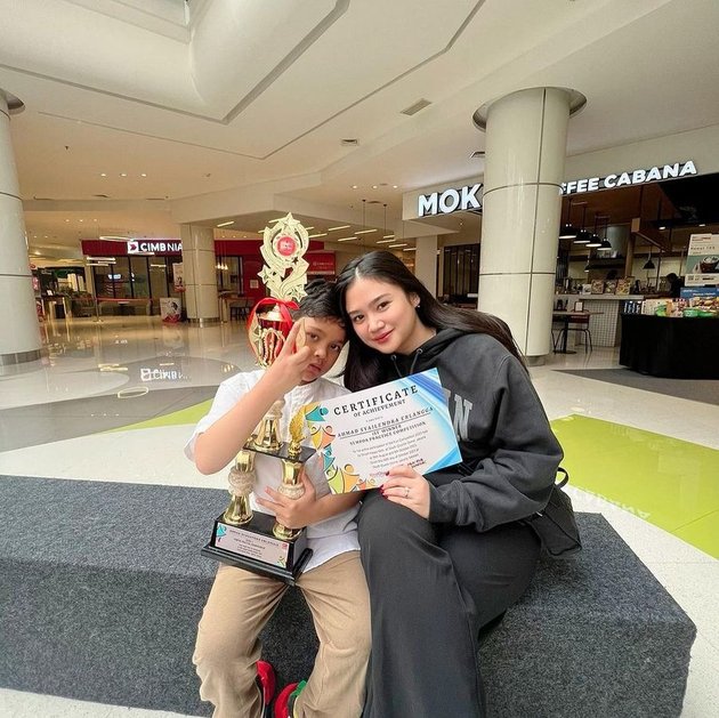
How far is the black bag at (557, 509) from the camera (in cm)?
96.8
